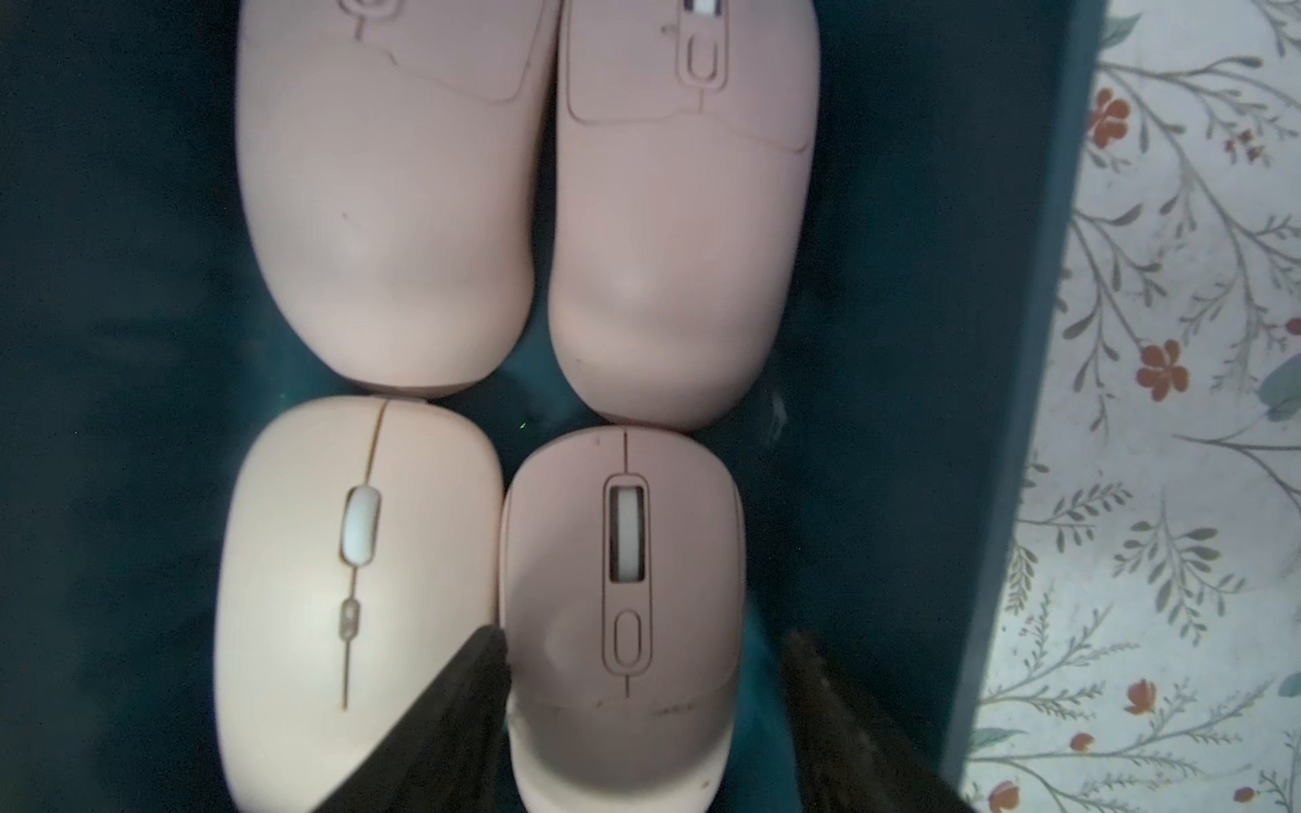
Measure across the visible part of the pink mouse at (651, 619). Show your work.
Actual size: about 5.0 cm
Edge pixels: (501, 619), (741, 619)
Size in the image = 741 - 501 = 240 px
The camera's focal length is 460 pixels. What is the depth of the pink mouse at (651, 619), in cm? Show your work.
Depth = focal length * actual size / size in the image = 460 * 5.0 / 240 = 9.6 cm
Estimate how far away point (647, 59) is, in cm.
9.0
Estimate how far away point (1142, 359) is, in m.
0.146
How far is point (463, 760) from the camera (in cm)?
7.9
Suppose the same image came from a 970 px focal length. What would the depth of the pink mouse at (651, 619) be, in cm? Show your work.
Depth = focal length * actual size / size in the image = 970 * 5.0 / 240 = 20.2 cm
